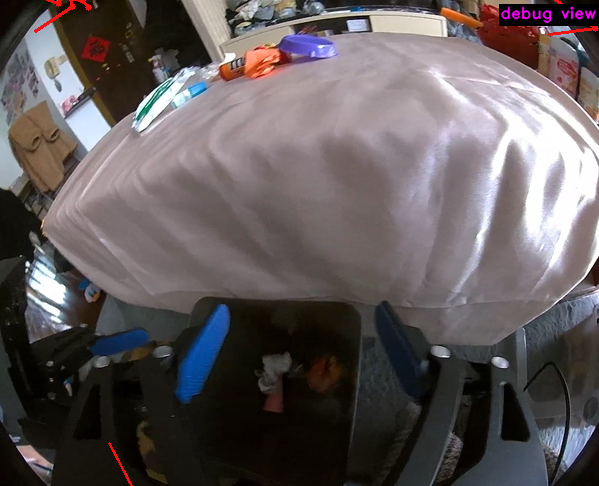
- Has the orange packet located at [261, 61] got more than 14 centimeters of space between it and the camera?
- yes
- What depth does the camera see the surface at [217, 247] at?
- 18.6 centimeters
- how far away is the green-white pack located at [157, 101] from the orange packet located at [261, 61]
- 14.7 centimeters
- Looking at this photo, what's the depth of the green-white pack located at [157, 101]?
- 21.6 centimeters
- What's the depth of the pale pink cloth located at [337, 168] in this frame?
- 10.9 centimeters
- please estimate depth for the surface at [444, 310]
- 18.8 centimeters
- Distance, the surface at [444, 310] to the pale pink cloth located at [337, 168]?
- 17.9 centimeters
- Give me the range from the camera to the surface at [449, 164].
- 9.2 centimeters
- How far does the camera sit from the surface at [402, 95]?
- 10.3 centimeters
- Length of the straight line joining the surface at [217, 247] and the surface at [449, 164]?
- 17.7 centimeters
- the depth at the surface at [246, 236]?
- 16.6 centimeters
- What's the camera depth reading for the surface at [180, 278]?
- 25.3 centimeters
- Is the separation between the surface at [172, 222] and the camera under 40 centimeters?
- yes
